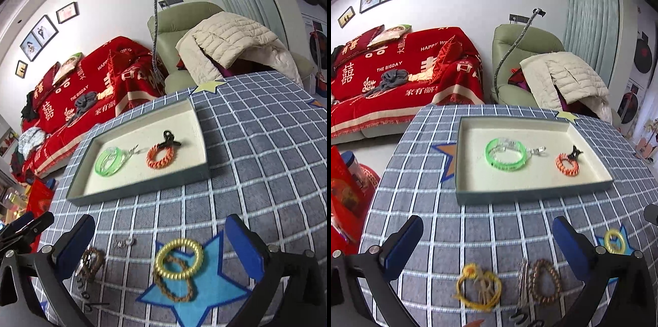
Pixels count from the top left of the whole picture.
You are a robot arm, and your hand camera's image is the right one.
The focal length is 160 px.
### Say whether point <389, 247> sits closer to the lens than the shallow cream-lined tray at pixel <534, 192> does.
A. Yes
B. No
A.

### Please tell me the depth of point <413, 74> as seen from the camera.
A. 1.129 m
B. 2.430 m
A.

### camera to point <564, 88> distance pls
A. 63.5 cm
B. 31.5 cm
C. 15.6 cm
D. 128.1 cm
A.

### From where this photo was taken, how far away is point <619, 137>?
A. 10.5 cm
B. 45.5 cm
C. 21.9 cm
B.

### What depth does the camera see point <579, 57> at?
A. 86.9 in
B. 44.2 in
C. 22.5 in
B.

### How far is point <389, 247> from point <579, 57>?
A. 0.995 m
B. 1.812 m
B.

